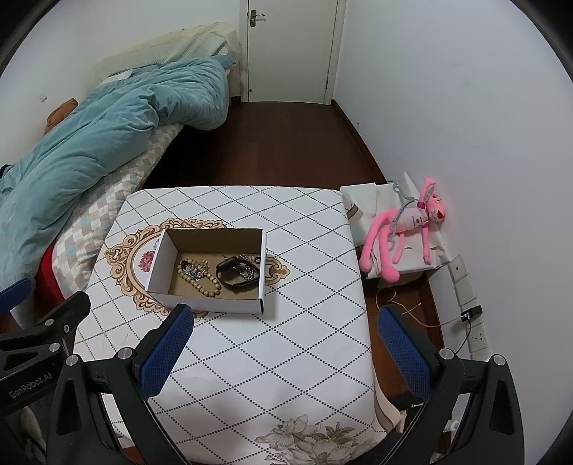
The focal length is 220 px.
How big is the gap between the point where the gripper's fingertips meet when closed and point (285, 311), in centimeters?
23.7

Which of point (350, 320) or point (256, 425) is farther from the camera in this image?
point (350, 320)

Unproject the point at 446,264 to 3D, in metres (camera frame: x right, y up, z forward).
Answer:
(0.619, -0.080, 0.679)

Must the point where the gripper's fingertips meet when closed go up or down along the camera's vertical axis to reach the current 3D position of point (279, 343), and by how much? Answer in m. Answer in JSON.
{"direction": "down", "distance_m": 0.120}

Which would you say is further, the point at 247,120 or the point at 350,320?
the point at 247,120

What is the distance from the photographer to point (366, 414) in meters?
0.252

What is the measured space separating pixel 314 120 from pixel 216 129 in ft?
2.834

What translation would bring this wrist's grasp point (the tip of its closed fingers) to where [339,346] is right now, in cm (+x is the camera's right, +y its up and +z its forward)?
(8.7, -13.0, 19.1)

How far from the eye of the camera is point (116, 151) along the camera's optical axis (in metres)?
0.454

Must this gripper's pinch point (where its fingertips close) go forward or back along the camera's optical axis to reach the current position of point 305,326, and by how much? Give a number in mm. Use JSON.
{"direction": "forward", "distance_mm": 211}

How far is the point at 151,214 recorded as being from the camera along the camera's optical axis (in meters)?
0.455

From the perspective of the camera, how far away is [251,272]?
0.382m

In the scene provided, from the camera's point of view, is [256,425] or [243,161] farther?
[243,161]

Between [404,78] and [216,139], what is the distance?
1.326 metres

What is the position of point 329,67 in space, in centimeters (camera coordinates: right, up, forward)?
(43.5, 173.2, 163.3)

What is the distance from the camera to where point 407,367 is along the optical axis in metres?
0.071

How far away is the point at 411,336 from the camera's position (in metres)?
0.076

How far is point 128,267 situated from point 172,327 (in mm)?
401

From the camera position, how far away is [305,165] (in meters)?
1.332

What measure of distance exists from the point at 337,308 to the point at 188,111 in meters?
0.945

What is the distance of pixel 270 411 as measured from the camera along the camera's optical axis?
0.257 metres

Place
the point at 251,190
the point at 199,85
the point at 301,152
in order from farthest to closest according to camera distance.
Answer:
the point at 301,152 > the point at 199,85 > the point at 251,190

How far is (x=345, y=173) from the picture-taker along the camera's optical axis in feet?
4.318

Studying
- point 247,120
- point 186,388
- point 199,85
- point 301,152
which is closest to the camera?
point 186,388

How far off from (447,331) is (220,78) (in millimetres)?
1872

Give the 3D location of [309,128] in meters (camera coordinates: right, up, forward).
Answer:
(0.205, 0.951, 1.646)

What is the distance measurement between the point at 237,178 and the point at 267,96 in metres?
1.343
